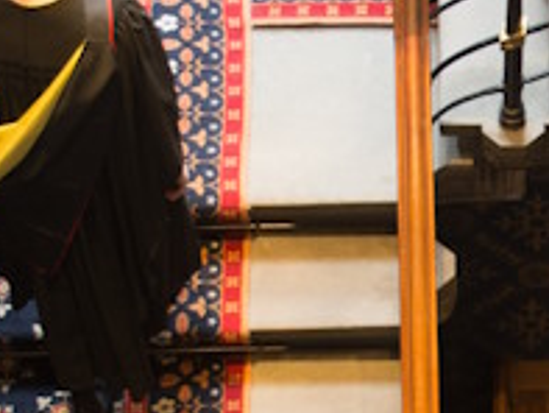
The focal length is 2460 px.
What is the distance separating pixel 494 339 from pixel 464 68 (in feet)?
5.44

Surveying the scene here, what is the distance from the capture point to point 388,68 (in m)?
7.27

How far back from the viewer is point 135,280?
649 cm

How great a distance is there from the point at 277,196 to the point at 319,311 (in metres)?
0.35

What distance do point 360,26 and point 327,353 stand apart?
102 cm

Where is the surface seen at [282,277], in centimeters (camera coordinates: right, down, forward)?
(2, 20, 702)

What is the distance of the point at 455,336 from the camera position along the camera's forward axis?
333 inches

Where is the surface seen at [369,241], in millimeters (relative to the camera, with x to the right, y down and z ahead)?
(270, 99, 7088)

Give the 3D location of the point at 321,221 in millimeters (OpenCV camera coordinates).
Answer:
(135, 44, 7100)

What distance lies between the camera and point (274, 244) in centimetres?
708

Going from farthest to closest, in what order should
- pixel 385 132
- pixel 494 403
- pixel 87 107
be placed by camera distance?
pixel 494 403 → pixel 385 132 → pixel 87 107

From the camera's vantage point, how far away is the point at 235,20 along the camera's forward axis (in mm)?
7415

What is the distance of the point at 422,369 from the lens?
653cm

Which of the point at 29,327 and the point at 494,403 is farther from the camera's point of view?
the point at 494,403

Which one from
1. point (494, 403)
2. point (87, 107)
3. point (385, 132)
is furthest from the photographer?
point (494, 403)

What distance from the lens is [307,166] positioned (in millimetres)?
7093

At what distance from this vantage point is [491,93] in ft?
23.0

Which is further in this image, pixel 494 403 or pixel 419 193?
pixel 494 403

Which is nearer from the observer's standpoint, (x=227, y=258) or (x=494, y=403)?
(x=227, y=258)

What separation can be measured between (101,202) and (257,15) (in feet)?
4.34

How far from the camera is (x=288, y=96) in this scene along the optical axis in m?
7.23

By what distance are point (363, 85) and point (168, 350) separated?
98cm

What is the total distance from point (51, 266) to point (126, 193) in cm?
28
